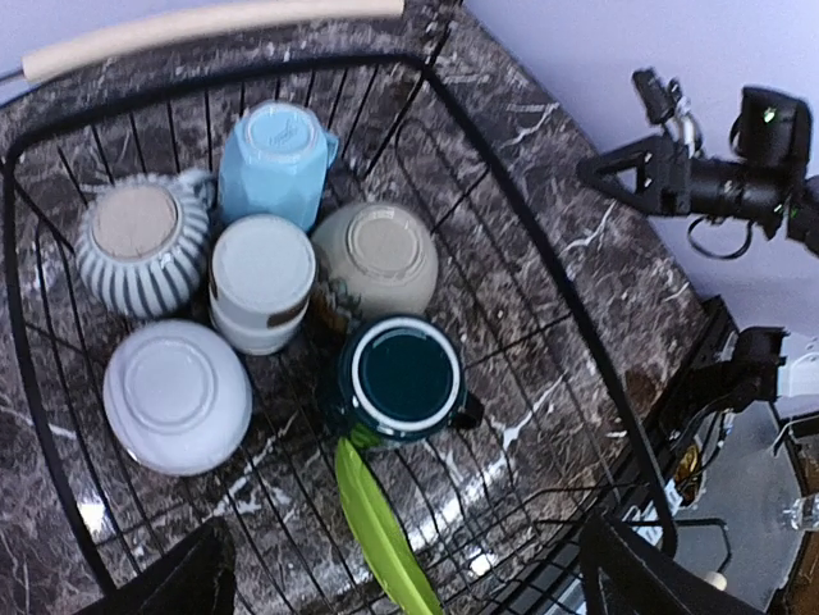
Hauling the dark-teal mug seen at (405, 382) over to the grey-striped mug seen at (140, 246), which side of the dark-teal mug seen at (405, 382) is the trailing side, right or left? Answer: right
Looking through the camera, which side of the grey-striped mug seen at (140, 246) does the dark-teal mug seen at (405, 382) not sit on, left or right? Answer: left
